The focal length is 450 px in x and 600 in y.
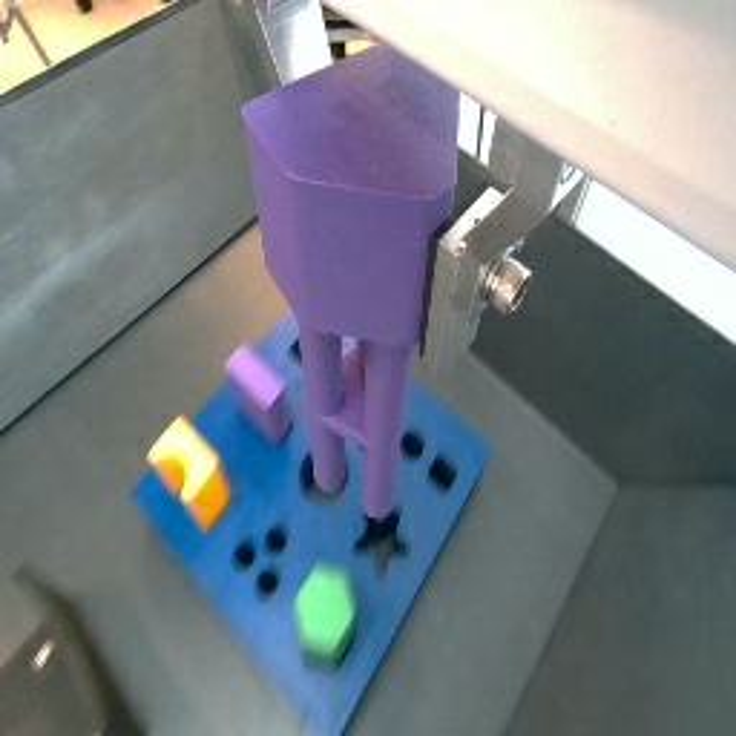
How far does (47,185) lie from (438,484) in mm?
475

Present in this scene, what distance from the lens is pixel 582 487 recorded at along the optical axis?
44.7 cm

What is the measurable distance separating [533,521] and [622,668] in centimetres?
11.8

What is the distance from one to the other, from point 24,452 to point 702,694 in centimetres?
59.8

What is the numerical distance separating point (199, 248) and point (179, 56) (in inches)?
6.96

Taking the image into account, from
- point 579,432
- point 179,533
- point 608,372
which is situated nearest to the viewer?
point 179,533

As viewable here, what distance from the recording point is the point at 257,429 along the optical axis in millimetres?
413

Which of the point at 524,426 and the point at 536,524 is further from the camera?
the point at 524,426

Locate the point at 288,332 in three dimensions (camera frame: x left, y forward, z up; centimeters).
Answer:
(7.2, 45.5, 2.7)

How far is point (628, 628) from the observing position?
13.76 inches

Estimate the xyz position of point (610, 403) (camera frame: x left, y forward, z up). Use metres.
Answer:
(-0.238, 0.422, -0.026)

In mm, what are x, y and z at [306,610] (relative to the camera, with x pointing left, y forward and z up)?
(36, 299, -122)

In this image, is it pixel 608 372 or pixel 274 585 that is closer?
pixel 274 585

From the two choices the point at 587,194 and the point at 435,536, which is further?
the point at 587,194

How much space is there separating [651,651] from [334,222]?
360mm

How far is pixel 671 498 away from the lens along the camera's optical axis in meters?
0.401

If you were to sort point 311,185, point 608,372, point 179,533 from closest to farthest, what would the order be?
point 311,185 → point 179,533 → point 608,372

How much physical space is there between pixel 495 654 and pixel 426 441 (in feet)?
0.484

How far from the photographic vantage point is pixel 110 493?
43.6 centimetres

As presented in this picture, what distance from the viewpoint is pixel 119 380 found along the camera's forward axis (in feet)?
1.610

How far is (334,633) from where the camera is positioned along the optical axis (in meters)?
0.293

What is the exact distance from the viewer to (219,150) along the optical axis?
575 millimetres

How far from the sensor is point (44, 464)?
44.7 cm
